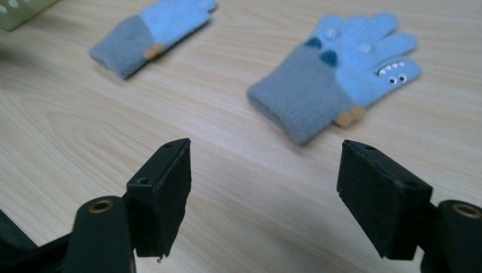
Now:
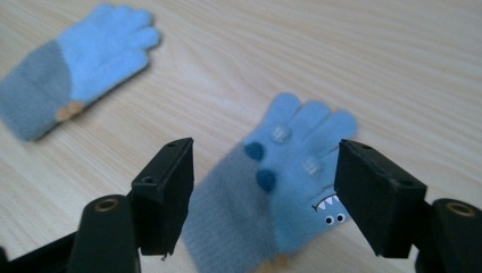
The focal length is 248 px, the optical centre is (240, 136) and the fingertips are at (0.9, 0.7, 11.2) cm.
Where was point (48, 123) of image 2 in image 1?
[138, 60]
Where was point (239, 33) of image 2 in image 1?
out of view
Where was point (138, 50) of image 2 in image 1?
[200, 10]
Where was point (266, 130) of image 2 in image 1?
[319, 33]
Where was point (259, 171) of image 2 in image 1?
[321, 53]
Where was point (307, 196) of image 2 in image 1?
[367, 68]
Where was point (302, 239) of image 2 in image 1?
[372, 94]
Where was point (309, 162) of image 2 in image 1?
[362, 45]
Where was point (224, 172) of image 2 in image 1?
[290, 61]
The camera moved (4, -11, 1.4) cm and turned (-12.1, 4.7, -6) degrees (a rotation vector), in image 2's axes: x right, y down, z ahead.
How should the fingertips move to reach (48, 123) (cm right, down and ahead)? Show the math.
In image 1: (138, 60)
Lens distortion: small
Corrected for the turn = (138, 60) rotated by (12.1, -4.7, 6) degrees = (114, -20)
Shift in y = -20 − 123 = -143 px
Pixels from centre = -20 − 136 = -156 px
Depth = (focal length × move down − pixels from centre × move ahead) ÷ shift = (248 × (-11) − (-156) × 1.4) ÷ (-143) = (-2728 − (-218.4)) ÷ (-143) = -2509.6 ÷ (-143) = 17.5 cm
Right of the camera ≈ -13.7 cm
Down from the camera ≈ -0.9 cm
Offset = (right, down, depth) − fingertips = (-13.7, -0.9, 17.5) − (0.9, 0.7, 11.2) = (-14.6, -1.6, 6.3) cm
Would the fingertips close on that exact spot? no
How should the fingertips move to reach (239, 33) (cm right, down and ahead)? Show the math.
In image 1: out of view, so can't triangulate
Estimated depth ≈ 20.9 cm
Right of the camera = (x − centre x) × depth ÷ focal length = (239 − 240) × 20.9 ÷ 248 = -0.1 cm
Down from the camera = (y − centre y) × depth ÷ focal length = (33 − 136) × 20.9 ÷ 248 = -8.7 cm
Offset = (right, down, depth) − fingertips = (-0.1, -8.7, 20.9) − (0.9, 0.7, 11.2) = (-1.0, -9.4, 9.7) cm
Would the fingertips close on that exact spot? no
